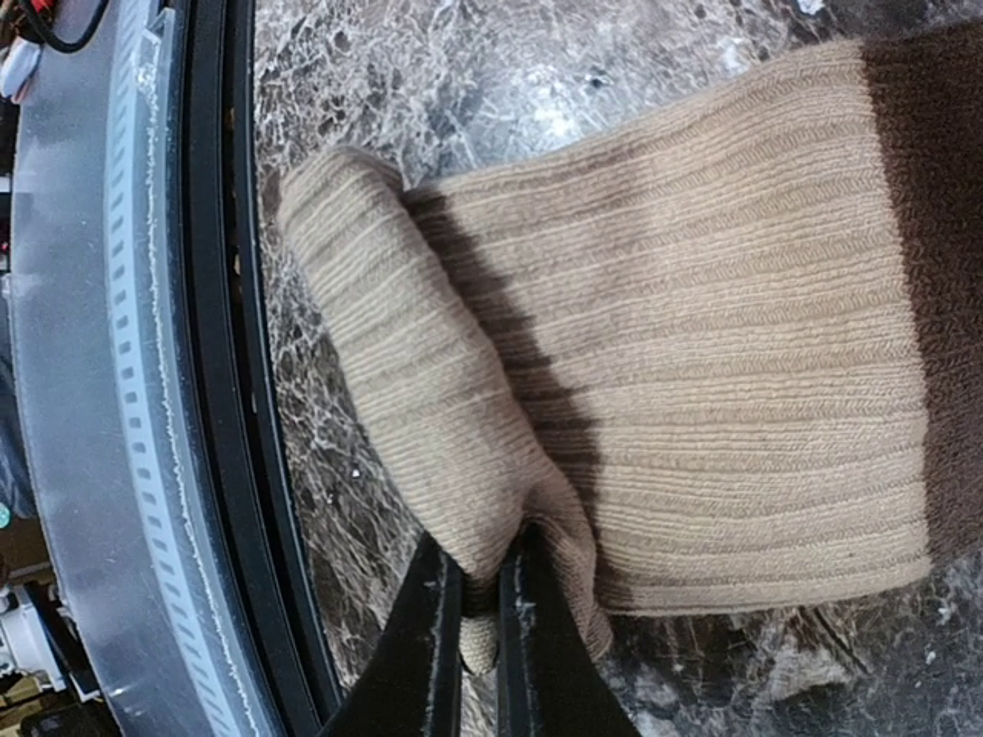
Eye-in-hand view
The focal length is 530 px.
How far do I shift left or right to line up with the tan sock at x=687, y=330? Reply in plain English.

That's 2.9 centimetres right.

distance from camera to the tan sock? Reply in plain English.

The camera is 7.2 centimetres from the tan sock.

